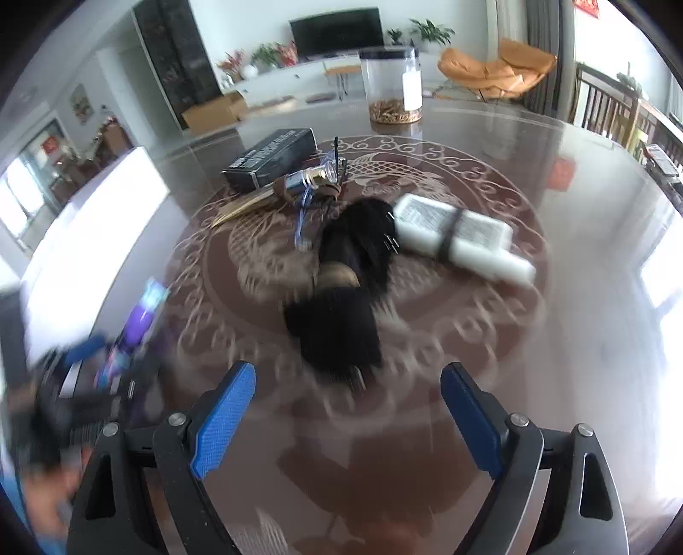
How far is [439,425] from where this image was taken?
0.12 metres

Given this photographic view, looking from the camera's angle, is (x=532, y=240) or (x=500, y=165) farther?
(x=500, y=165)

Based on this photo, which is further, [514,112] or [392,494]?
[514,112]

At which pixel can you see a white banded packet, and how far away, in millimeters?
(456,237), 160 millimeters

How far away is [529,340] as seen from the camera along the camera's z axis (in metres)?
0.13

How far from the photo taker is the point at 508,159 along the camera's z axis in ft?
0.79

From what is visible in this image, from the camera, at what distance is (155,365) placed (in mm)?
165

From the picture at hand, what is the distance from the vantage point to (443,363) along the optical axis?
0.450ft

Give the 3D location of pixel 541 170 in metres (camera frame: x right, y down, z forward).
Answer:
(0.236, -0.149, 0.224)

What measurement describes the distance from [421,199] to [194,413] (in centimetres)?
19.5

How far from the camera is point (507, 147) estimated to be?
0.846 ft

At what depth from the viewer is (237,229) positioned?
0.766 feet

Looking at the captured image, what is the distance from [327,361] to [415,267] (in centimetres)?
9.0

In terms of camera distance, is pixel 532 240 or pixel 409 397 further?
pixel 532 240

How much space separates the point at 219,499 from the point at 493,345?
189mm

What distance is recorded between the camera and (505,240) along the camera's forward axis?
15.0 cm

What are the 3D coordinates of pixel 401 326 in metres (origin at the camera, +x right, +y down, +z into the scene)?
(0.034, 0.019, 0.154)

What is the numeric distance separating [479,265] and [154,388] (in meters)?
0.25
